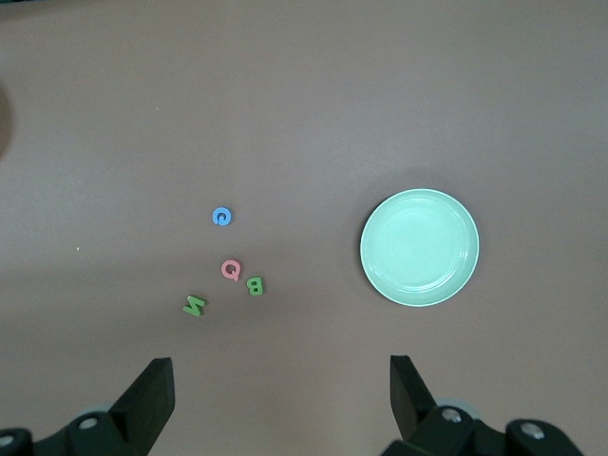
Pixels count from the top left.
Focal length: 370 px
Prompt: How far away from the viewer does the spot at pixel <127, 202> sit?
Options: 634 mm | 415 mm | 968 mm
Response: 634 mm

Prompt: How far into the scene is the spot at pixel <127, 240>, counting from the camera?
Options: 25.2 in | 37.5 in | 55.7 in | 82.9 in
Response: 25.2 in

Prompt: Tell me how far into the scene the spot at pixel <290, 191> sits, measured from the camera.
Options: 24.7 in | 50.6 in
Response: 24.7 in

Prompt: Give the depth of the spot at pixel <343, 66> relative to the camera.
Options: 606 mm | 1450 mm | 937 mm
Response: 606 mm

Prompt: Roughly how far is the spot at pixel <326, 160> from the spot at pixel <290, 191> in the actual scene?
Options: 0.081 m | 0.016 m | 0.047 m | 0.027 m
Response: 0.081 m

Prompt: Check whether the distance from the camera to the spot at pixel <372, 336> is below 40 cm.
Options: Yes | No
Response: No

